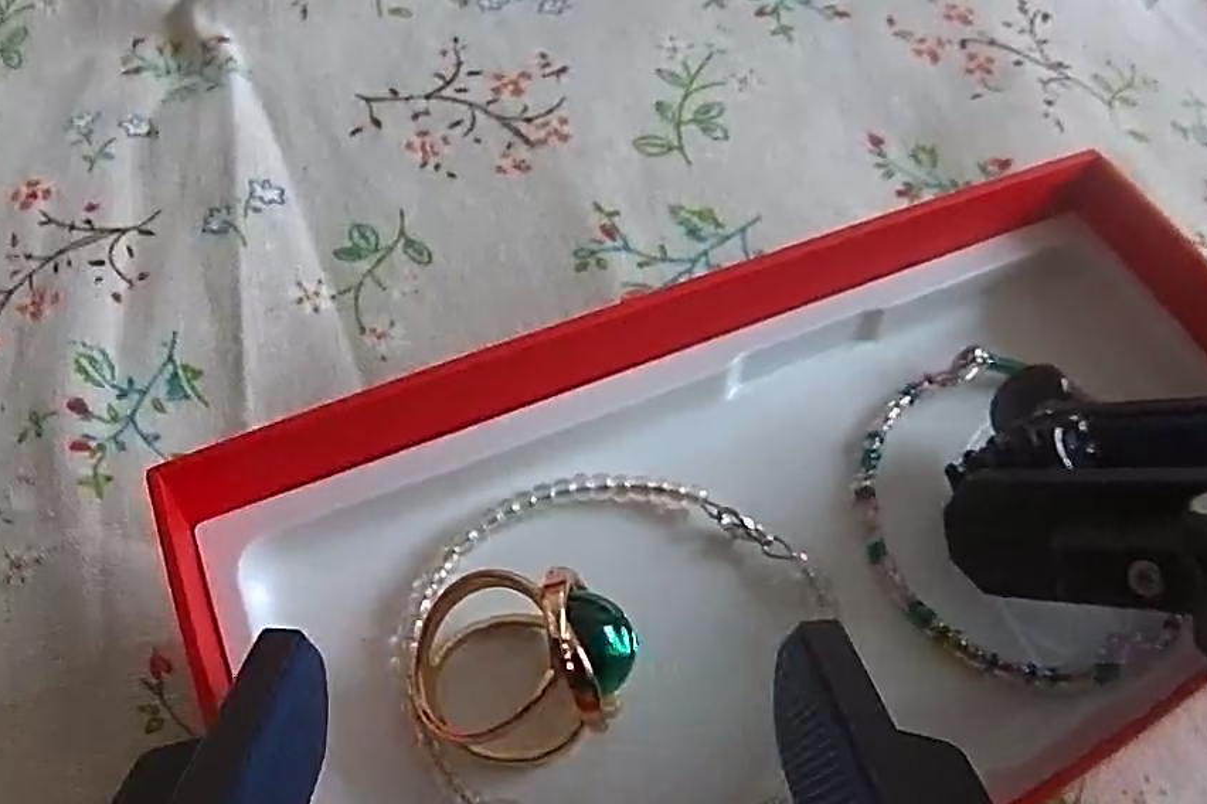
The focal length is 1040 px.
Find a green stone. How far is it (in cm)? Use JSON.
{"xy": [601, 627], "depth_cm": 13.3}
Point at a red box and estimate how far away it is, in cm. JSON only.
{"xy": [428, 404], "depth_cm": 15.3}
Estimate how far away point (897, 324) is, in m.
0.18
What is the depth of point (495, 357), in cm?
15.3
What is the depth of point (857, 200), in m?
0.25
